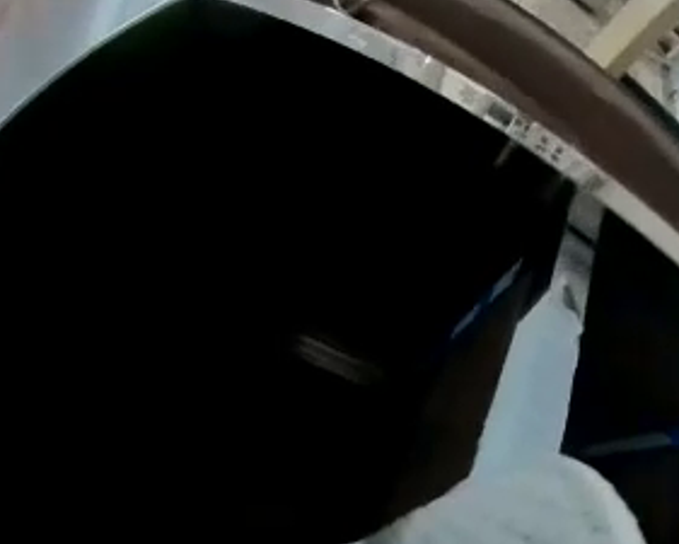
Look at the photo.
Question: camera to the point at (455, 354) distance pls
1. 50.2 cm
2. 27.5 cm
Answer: 2. 27.5 cm

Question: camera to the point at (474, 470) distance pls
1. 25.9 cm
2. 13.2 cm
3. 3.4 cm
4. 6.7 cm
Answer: 2. 13.2 cm

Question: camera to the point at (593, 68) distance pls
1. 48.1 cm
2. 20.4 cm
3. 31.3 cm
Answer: 3. 31.3 cm

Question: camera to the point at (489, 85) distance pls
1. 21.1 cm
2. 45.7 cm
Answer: 1. 21.1 cm

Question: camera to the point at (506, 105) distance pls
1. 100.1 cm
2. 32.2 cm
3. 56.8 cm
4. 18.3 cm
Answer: 4. 18.3 cm

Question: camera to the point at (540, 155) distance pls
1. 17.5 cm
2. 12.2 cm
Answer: 1. 17.5 cm

